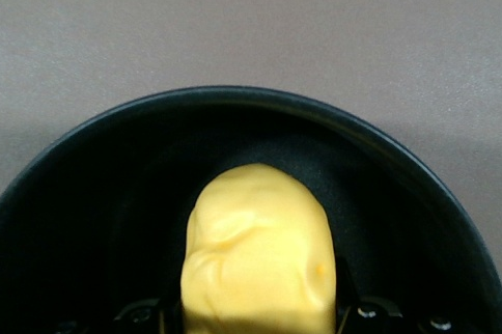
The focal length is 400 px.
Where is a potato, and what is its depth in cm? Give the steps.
Location: (259, 265)
Opposite edges: (182, 270), (335, 270)
Apparent size = 335 - 182 = 153 px
Real size ≈ 4.6 cm
Depth = focal length * real size / apparent size = 400 * 4.6 / 153 = 12.0 cm
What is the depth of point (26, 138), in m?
0.206
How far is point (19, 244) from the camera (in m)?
0.137
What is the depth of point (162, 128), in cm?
17.5
